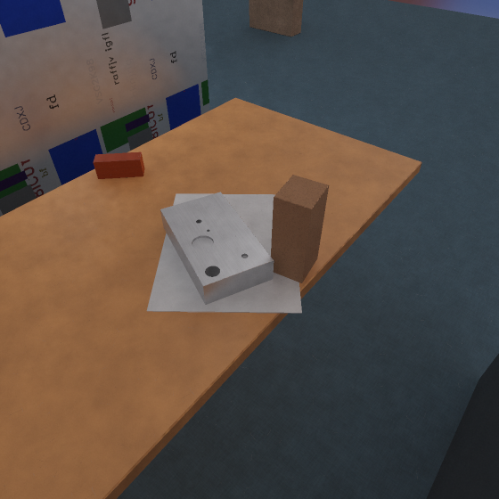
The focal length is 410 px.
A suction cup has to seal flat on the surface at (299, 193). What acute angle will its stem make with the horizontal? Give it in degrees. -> 90 degrees
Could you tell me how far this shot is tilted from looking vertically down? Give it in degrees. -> 46 degrees
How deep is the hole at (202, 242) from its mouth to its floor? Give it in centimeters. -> 0.4 centimeters
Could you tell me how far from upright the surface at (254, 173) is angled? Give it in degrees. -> 90 degrees
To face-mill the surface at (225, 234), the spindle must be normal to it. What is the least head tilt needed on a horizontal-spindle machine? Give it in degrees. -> 90 degrees
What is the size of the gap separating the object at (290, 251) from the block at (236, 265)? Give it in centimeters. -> 0.5 centimeters
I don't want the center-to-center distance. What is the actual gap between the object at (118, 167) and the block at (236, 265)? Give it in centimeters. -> 18.6 centimeters
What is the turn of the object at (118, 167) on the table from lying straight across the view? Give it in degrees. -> 6 degrees
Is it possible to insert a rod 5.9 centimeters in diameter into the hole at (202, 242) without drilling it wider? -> no
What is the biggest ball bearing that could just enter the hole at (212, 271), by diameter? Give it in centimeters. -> 2.3 centimeters
